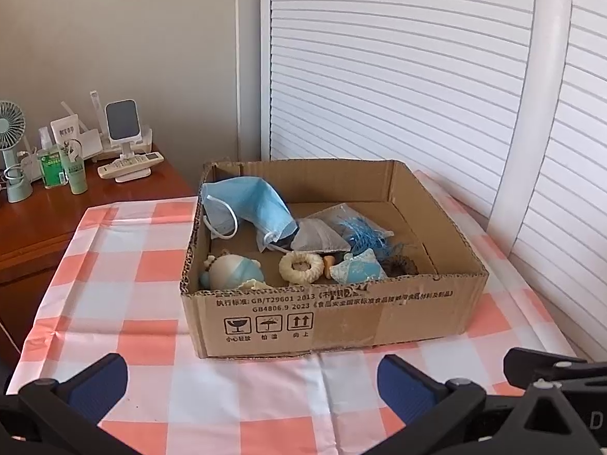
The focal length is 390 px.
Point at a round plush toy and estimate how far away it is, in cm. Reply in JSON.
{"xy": [229, 272], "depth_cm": 32.7}
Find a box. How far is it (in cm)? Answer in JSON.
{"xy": [327, 314], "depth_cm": 29.6}
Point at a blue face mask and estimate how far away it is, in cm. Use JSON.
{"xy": [244, 198], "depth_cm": 43.3}
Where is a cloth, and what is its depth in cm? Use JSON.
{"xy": [111, 295], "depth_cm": 39.4}
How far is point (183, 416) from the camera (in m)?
0.29
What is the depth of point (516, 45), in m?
0.36
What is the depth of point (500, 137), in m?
0.45
